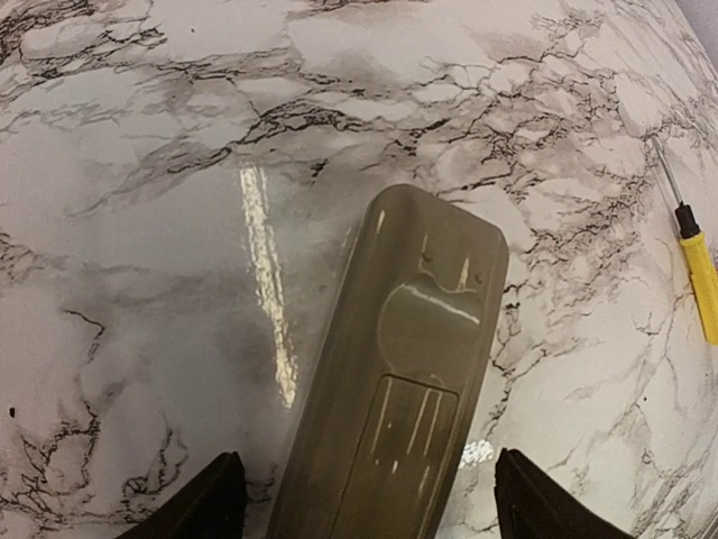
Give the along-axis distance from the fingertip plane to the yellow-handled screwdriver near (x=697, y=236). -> Roughly 10.5 cm.
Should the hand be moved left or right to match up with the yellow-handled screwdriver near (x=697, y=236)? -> Hmm, right.
